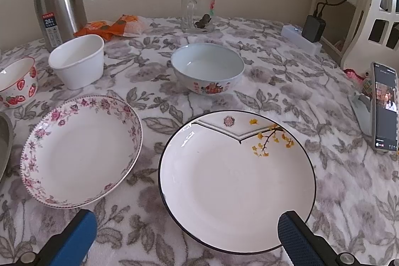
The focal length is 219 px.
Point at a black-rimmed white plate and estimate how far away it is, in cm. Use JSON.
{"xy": [237, 181], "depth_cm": 25.3}
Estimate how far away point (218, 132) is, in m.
0.288
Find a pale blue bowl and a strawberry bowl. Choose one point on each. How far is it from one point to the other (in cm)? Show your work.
Pale blue bowl: pixel (206, 67), depth ~ 35.4 cm
Strawberry bowl: pixel (15, 85), depth ~ 29.6 cm
Gap across the image ~ 34.6 cm
Depth gap = 35.4 - 29.6 = 5.8 cm
Total distance = sqrt(gap across the image**2 + depth gap**2) = sqrt(34.6**2 + 5.8**2) = 35.1 cm
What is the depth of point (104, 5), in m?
0.522
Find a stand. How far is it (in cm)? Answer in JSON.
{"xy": [364, 114], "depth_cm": 33.1}
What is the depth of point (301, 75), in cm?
39.4
